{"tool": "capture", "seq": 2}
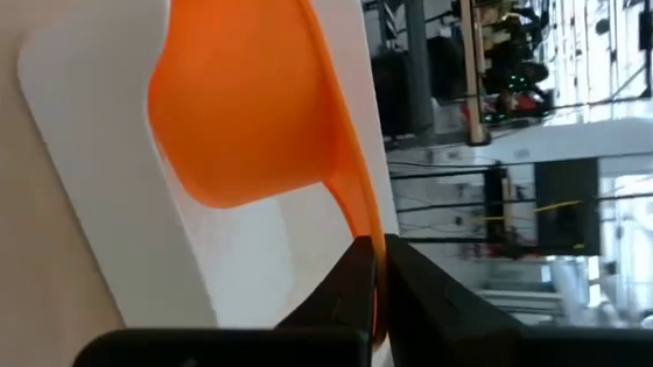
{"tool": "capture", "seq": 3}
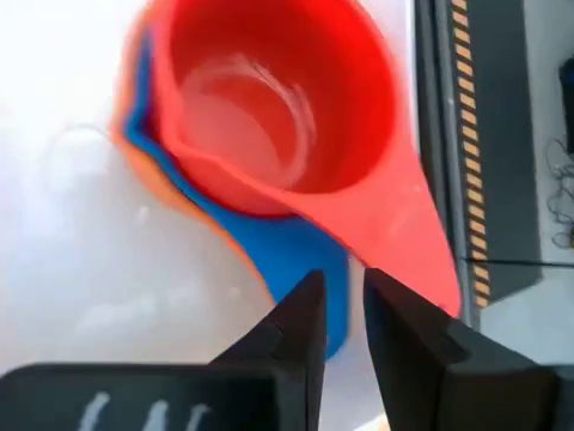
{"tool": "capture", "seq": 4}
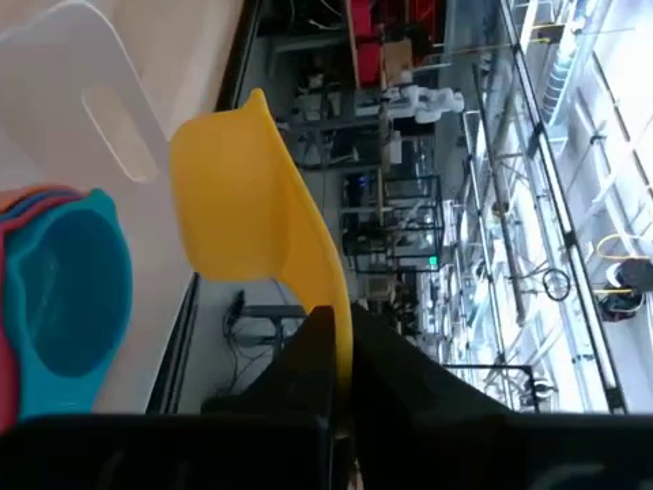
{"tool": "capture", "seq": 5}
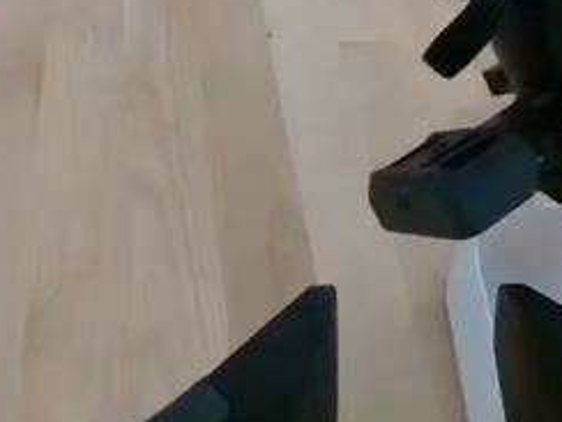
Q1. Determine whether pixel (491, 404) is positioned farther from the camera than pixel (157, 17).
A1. No

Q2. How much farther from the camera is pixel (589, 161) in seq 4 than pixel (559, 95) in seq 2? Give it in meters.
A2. 1.02 m

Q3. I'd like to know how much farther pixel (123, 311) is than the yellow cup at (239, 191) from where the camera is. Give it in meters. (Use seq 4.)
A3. Around 0.08 m

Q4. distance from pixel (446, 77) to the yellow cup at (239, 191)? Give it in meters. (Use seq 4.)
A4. Around 5.25 m

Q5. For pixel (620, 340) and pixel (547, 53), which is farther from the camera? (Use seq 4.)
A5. Pixel (547, 53)

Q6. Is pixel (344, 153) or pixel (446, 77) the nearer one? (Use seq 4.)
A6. Pixel (344, 153)

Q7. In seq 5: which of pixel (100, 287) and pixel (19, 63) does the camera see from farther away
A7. Pixel (19, 63)

